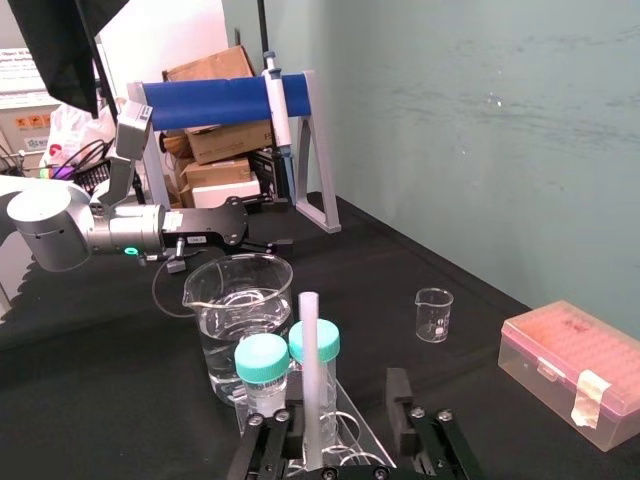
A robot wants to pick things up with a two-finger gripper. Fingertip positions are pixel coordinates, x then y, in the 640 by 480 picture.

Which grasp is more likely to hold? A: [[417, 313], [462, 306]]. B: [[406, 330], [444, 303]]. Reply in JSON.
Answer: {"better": "B", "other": "finger_hits_object"}

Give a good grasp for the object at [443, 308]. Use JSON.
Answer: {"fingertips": [[405, 316], [460, 323]]}

